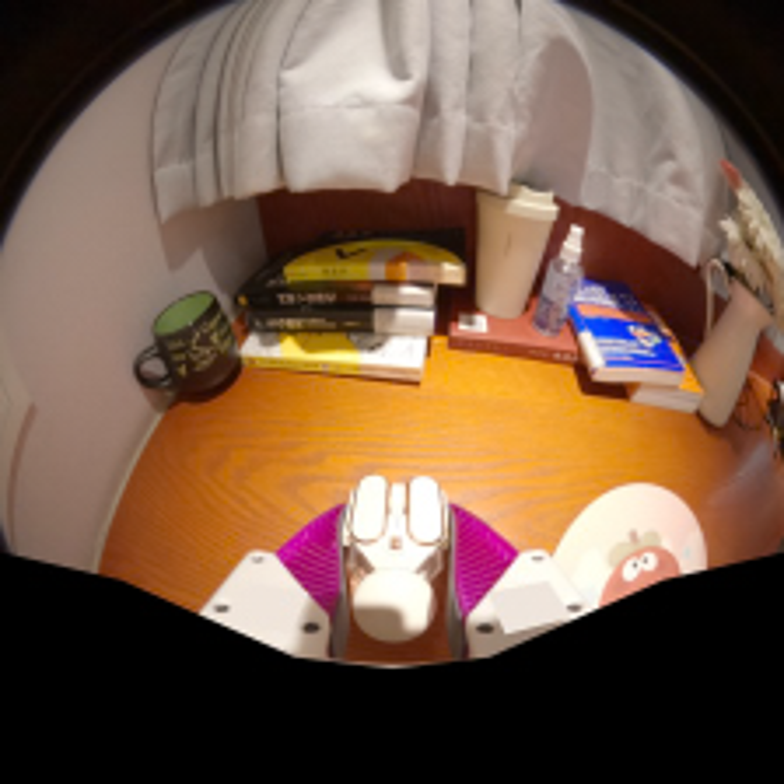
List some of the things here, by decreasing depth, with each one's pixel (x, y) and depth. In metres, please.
book: [474, 330], 0.336 m
book: [264, 288], 0.329 m
book: [407, 257], 0.314 m
book: [358, 320], 0.313 m
book: [393, 358], 0.302 m
book: [617, 337], 0.288 m
clear spray bottle: [565, 274], 0.271 m
white travel cup: [512, 229], 0.262 m
black mug: [197, 344], 0.255 m

